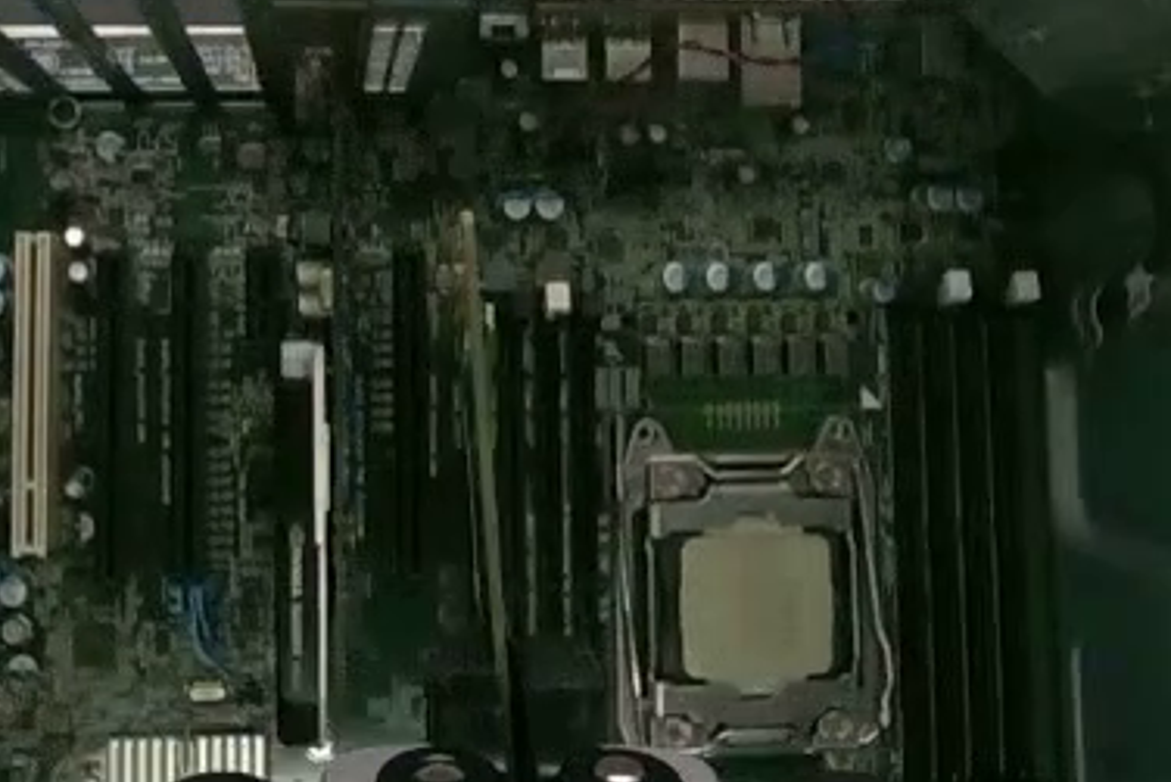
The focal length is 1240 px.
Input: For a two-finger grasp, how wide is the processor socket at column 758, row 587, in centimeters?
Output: ~7.4 centimetres.
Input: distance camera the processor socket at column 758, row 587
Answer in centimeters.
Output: ~34.2 centimetres.
